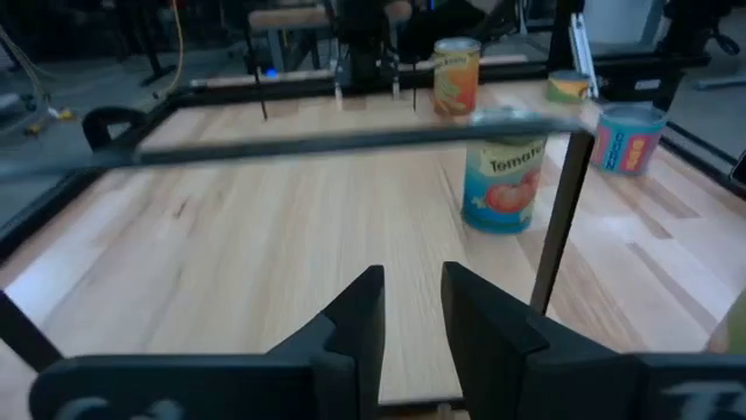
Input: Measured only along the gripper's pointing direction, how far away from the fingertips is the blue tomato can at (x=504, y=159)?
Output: Approx. 203 mm
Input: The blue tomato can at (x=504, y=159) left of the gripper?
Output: No
